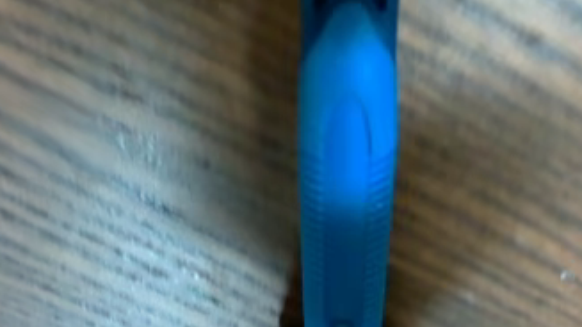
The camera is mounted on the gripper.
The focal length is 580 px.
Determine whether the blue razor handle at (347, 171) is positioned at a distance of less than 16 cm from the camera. yes
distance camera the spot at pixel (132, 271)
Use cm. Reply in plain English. The estimated depth of the spot at pixel (132, 271) from the camera is 9.1 cm.
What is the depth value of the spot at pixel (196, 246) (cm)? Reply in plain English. In camera coordinates, the spot at pixel (196, 246) has a depth of 8.7 cm.
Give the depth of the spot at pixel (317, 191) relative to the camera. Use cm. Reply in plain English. Measured from the camera, the spot at pixel (317, 191) is 6.8 cm away.
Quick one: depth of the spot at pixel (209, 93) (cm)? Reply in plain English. The distance from the camera to the spot at pixel (209, 93) comes out to 7.4 cm.
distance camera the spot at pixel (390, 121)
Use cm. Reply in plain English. Seen from the camera, the spot at pixel (390, 121) lies at a depth of 6.5 cm.
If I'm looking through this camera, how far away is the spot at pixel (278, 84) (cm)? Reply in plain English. The spot at pixel (278, 84) has a depth from the camera of 7.3 cm.
